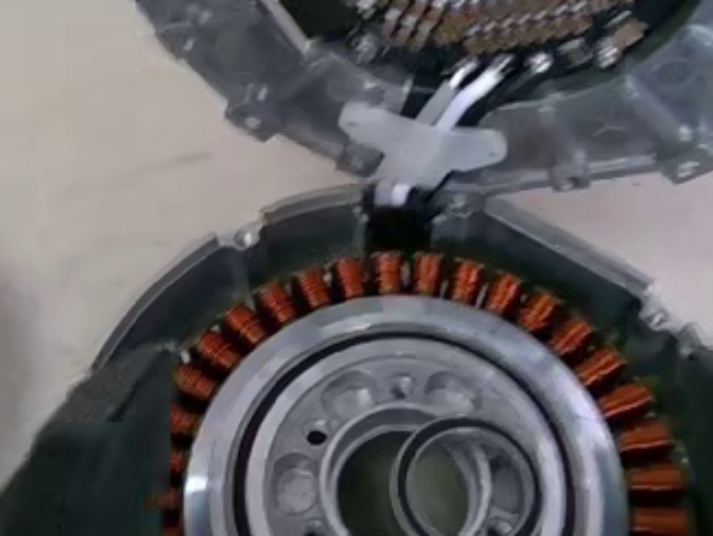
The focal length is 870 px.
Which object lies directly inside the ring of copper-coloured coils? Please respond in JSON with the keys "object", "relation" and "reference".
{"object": "round silver metal part", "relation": "inside", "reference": "ring of copper-coloured coils"}

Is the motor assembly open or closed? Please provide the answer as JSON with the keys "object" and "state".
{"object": "motor assembly", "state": "open"}

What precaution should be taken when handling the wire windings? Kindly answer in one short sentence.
Avoid scraping or pressing the windings, as their thin wire could be damaged.

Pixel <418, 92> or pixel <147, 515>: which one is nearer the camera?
pixel <147, 515>

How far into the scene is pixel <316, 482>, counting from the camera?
4.6 inches

